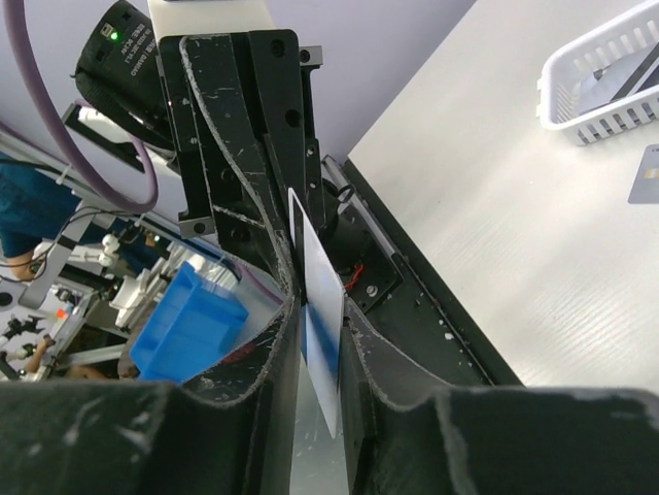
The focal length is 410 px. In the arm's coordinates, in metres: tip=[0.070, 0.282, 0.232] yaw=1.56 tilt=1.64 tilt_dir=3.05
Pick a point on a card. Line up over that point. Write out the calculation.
Card: pixel (323, 309)
Spot straight below the gripper: (577, 453)
Gap right in the image ≈ 0.008 m (measured parallel to the ground, though from here the point appears left of the landing spot)
Gap up in the image ≈ -0.008 m (measured parallel to the ground, though from here the point appears above the landing spot)
Image right, in the arm's axes = (cos(yaw), sin(yaw)) = (cos(1.56), sin(1.56)) = (0.011, 1.000)
Image up, in the arm's axes = (-sin(yaw), cos(yaw)) = (-1.000, 0.011)
Move = gap right * image right + gap up * image up = 0.008 * (0.011, 1.000) + (-0.008) * (-1.000, 0.011) = (0.008, 0.008) m
Target = tip + move = (0.070, 0.282) + (0.008, 0.008) = (0.078, 0.290) m
Distance to move = sqrt(0.008^2 + 0.008^2) = 0.011 m
Lined up already (within 0.02 m)? 0.011 < 0.02, so yes
